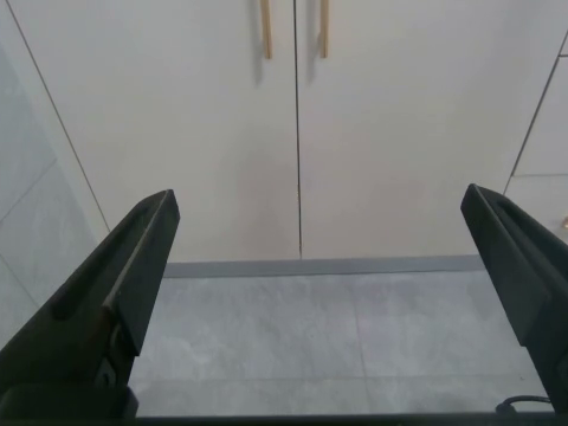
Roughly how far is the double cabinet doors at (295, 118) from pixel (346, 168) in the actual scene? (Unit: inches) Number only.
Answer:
5.4
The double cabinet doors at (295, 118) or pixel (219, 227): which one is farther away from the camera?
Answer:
pixel (219, 227)
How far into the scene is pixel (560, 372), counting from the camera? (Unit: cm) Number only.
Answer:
8.0
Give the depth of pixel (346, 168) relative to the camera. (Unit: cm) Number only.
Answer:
70.4
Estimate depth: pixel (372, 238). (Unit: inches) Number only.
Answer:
32.7
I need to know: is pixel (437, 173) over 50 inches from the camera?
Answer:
no
